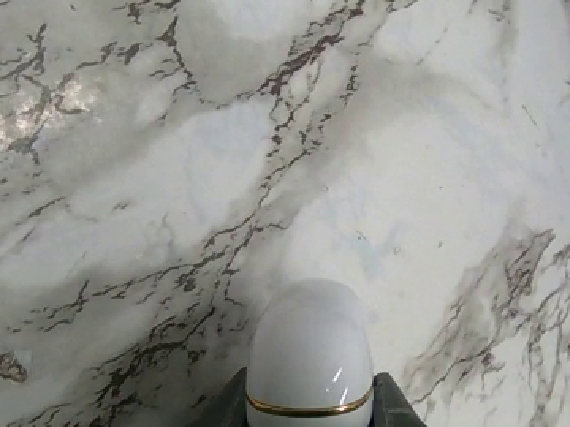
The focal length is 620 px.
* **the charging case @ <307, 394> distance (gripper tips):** 3.9cm
